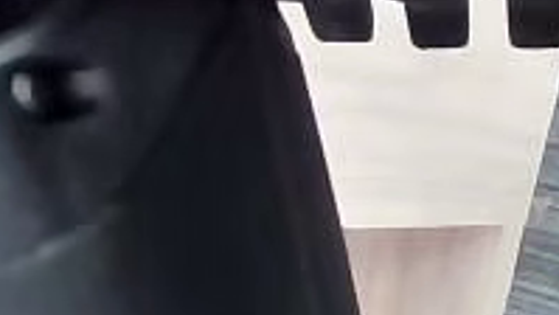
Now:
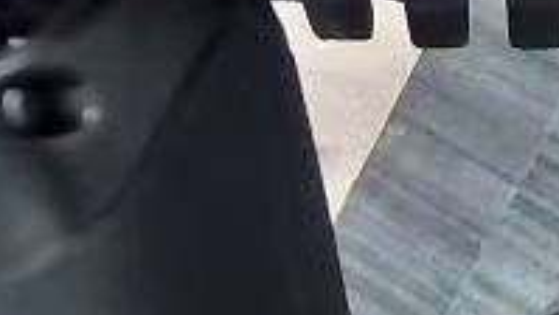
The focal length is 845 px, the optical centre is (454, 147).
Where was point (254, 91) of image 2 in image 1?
on the gripper
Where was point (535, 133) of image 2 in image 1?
out of view
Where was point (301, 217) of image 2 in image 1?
on the gripper
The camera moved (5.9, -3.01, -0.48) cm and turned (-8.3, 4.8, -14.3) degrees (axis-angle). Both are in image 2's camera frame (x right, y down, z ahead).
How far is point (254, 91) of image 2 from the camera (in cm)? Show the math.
Same point in image 1: it moves with the camera, so can't triangulate
Estimated depth ≈ 6.2 cm
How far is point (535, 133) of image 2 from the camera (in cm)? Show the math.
Same point in image 1: out of view, so can't triangulate
Estimated depth ≈ 61.0 cm
